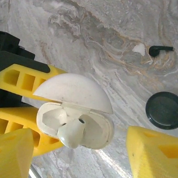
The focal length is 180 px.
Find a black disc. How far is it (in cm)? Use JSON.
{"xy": [165, 110], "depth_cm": 22.9}
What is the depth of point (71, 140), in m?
0.094
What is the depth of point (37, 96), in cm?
11.0
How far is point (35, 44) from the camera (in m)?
0.422
